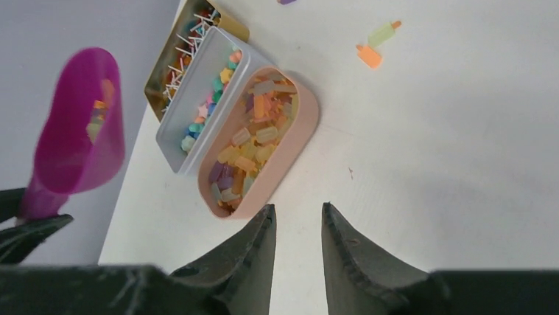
[INFO] the magenta scoop - width: 0.061 meters.
[INFO] distance camera to the magenta scoop: 0.231 meters.
